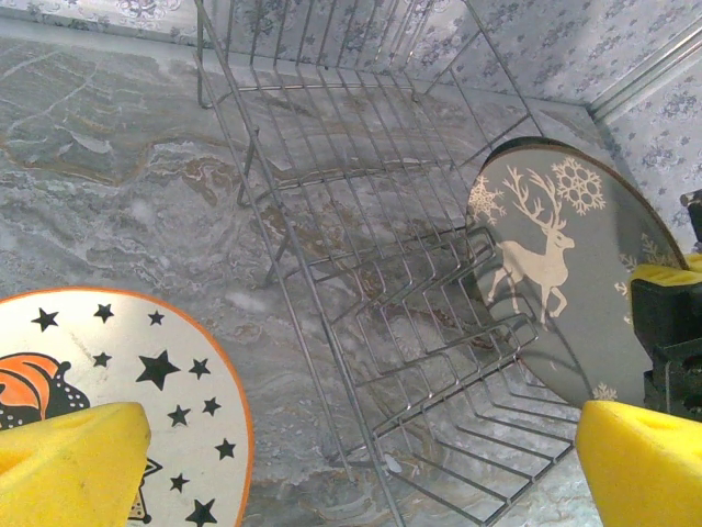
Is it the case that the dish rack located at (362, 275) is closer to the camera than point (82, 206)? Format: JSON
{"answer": false}
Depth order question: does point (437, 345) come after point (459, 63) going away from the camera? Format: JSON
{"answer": false}
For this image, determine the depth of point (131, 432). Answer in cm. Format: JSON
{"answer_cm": 8.8}
